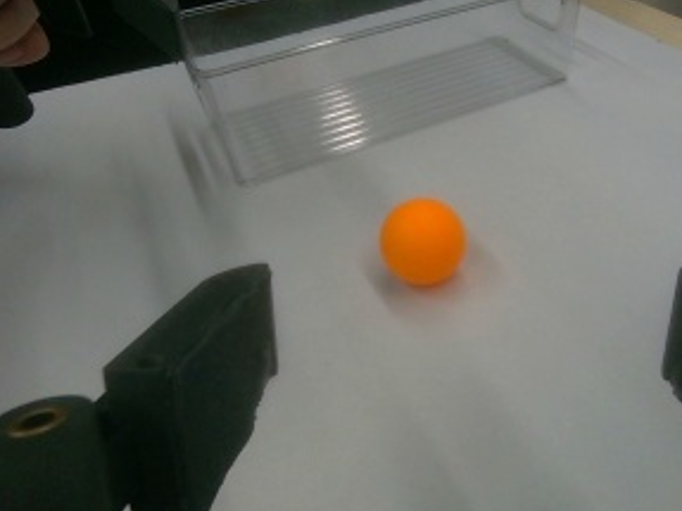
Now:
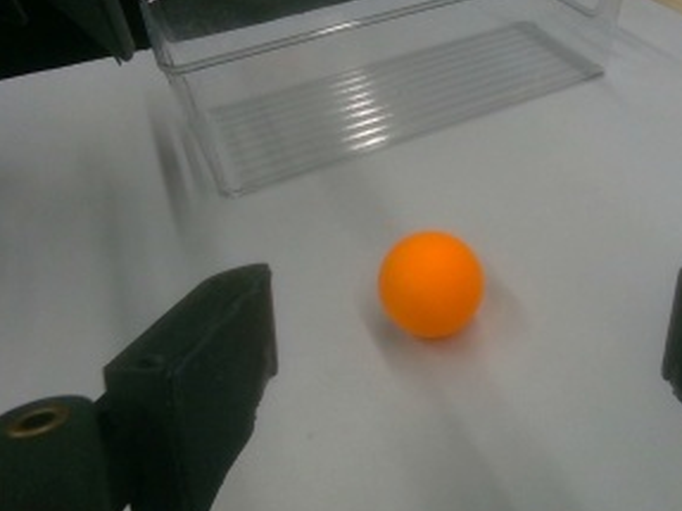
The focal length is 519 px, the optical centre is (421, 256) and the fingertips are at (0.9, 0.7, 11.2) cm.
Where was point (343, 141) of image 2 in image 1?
[342, 138]
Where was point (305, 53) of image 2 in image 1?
[312, 61]
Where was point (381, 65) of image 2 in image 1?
[374, 74]
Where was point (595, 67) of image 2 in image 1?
[558, 74]
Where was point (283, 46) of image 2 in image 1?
[295, 55]
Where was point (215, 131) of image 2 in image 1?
[231, 131]
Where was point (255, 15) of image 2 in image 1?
[265, 32]
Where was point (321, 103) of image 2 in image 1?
[324, 106]
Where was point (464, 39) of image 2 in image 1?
[445, 50]
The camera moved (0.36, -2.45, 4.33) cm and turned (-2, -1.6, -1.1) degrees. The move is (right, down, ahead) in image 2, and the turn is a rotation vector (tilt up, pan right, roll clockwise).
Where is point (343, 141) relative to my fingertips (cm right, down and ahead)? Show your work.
In image 1: (342, 138)
Lens distortion: small
With the camera's turn undone = (342, 138) rotated by (2, 1.6, 1.1) degrees = (359, 118)
Disparity in y = 118 - 141 = -23 px
Pixels from centre = 118 - 256 = -138 px
Depth = (focal length * move down - pixels from centre * move ahead) / disparity = (519 * (-2.45) - (-138) * 4.33) / (-23) = (-1271.55 - (-597.54)) / (-23) = -674.01 / (-23) = 29.3 cm
Right of the camera = (x - centre x) * depth / focal length = (343 - 421) * 29.3 / 519 = -4.4 cm
Down from the camera = (y - centre y) * depth / focal length = (141 - 256) * 29.3 / 519 = -6.5 cm
Offset = (right, down, depth) - fingertips = (-4.4, -6.5, 29.3) - (0.9, 0.7, 11.2) = (-5.3, -7.2, 18.1) cm
Between the fingers? no
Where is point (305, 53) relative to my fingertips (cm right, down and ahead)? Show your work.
In image 1: (312, 61)
Lens distortion: small
With the camera's turn undone = (312, 61) rotated by (2, 1.6, 1.1) degrees = (330, 39)
Disparity in x = 330 - 305 = 25 px
Pixels from centre = 330 - 421 = -91 px
Depth = (focal length * move right - pixels from centre * move ahead) / disparity = (519 * 0.36 - (-91) * 4.33) / 25 = (186.84 - (-394.03)) / 25 = 580.87 / 25 = 23.2 cm
Right of the camera = (x - centre x) * depth / focal length = (305 - 421) * 23.2 / 519 = -5.2 cm
Down from the camera = (y - centre y) * depth / focal length = (53 - 256) * 23.2 / 519 = -9.1 cm
Offset = (right, down, depth) - fingertips = (-5.2, -9.1, 23.2) - (0.9, 0.7, 11.2) = (-6.1, -9.8, 12.0) cm
Between the fingers? no
